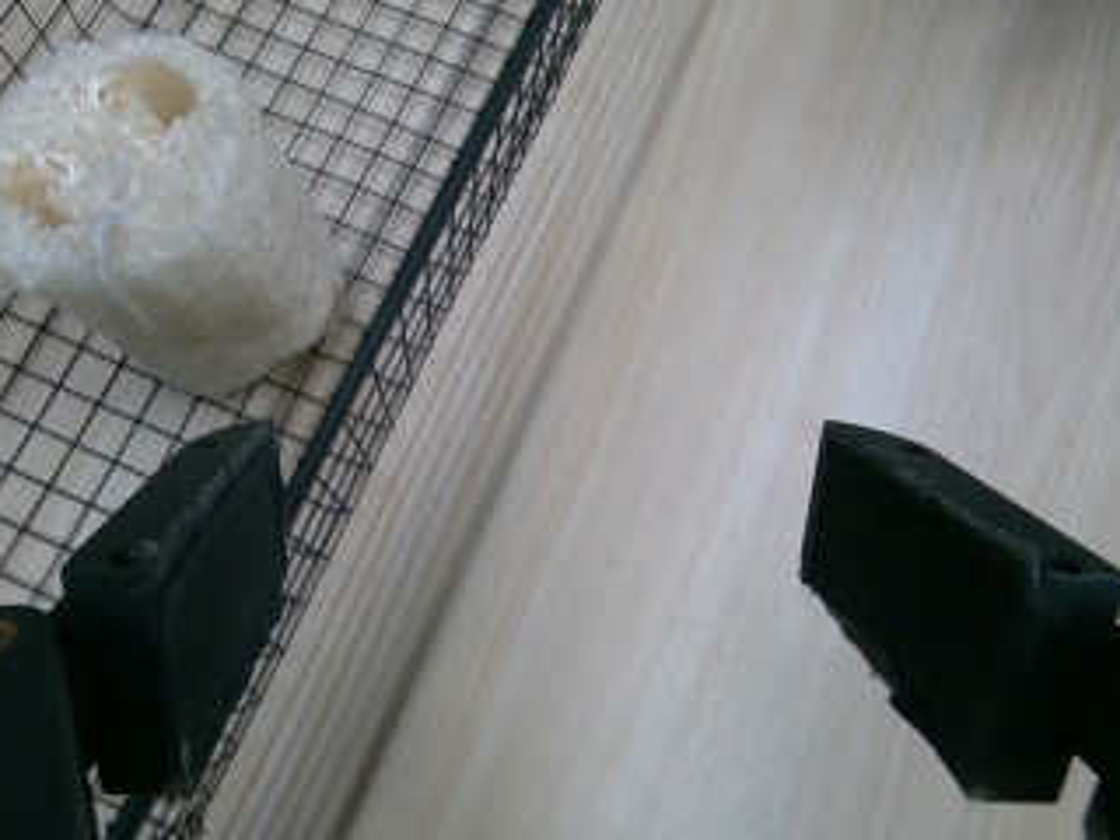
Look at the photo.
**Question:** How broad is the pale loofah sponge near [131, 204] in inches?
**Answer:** 2.1 inches

